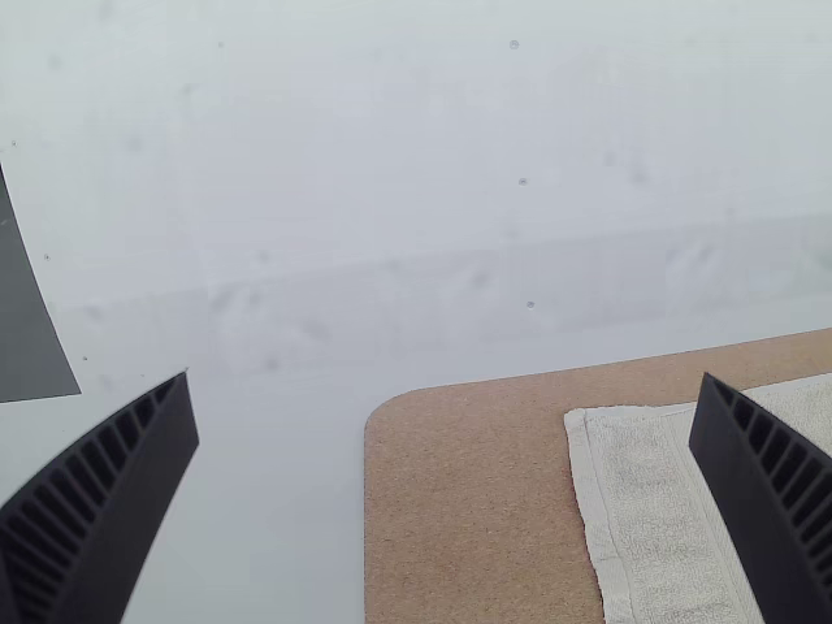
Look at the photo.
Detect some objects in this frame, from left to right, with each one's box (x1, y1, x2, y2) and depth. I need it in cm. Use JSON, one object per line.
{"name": "dark gray sheet", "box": [0, 169, 79, 403], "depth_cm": 86.5}
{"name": "brown cork board", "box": [365, 330, 832, 624], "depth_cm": 36.8}
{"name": "white cloth towel", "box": [566, 374, 832, 624], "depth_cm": 33.3}

